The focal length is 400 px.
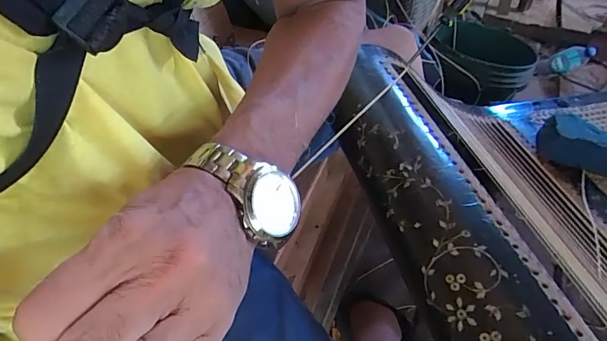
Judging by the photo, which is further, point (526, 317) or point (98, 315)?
point (526, 317)

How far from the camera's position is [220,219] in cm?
20.7

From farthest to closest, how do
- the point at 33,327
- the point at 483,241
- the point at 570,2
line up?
1. the point at 570,2
2. the point at 483,241
3. the point at 33,327

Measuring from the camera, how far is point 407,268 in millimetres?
387

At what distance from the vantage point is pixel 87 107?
8.12 inches

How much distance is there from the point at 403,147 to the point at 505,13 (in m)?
1.561

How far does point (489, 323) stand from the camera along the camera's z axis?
1.032 ft

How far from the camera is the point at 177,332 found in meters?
0.169

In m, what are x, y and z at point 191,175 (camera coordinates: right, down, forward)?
(-0.062, 0.003, 0.223)

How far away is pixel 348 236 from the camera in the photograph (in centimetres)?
77.8

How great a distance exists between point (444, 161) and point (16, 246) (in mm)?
376

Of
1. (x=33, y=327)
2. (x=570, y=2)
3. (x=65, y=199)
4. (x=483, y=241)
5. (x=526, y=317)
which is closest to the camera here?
(x=33, y=327)

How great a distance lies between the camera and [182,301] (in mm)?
169

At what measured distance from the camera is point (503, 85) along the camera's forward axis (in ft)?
3.862

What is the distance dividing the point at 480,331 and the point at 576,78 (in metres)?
1.622

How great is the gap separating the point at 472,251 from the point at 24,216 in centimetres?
33.0

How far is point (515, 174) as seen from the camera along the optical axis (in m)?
0.585

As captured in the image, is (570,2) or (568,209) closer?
(568,209)

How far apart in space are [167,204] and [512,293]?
27.8cm

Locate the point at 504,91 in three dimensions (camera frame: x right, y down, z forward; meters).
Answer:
(0.566, -0.225, 1.154)

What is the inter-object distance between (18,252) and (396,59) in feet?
1.622

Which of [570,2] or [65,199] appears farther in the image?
[570,2]

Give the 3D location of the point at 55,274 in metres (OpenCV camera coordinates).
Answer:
(-0.094, 0.039, 0.153)
